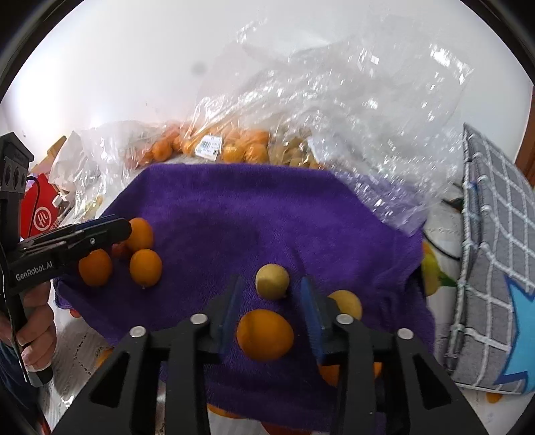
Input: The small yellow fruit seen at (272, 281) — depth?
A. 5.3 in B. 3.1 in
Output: A
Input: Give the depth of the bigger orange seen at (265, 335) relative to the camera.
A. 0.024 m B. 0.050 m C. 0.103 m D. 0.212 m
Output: C
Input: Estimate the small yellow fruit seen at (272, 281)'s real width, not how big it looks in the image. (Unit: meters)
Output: 0.024 m
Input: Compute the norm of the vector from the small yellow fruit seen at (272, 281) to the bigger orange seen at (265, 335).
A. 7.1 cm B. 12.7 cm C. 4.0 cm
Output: C
